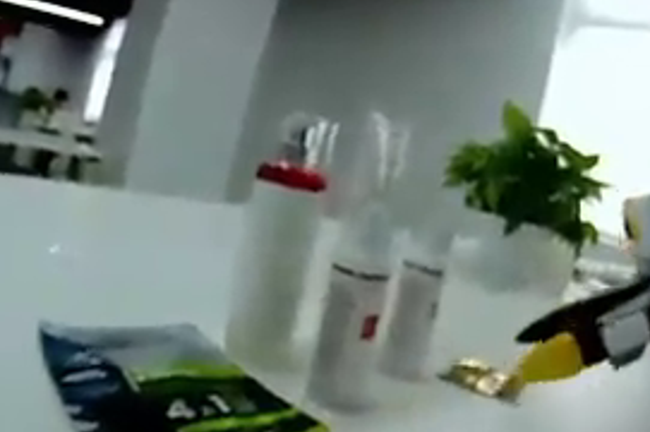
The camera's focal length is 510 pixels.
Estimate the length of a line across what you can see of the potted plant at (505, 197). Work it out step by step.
Actual span: about 36.8 cm
Endpoints: (450, 162), (584, 247)
Span in pixels = sqrt((584 - 450)^2 + (247 - 162)^2) = 159 px
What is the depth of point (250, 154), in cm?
399.5
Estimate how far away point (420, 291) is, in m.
0.361
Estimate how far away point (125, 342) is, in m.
0.293
